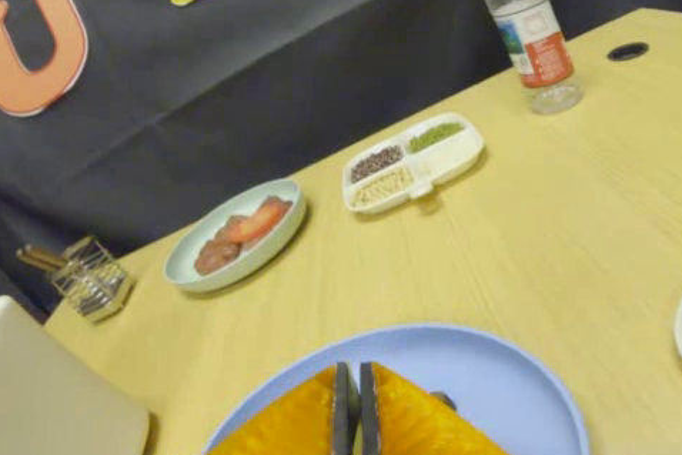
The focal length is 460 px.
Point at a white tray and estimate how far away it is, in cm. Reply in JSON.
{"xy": [440, 161], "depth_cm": 47.9}
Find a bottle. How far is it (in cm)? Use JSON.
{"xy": [522, 16], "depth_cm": 42.2}
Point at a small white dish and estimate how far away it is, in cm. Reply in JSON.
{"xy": [180, 266], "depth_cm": 52.3}
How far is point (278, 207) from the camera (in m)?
0.551
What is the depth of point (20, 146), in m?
0.720
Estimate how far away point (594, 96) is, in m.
0.476
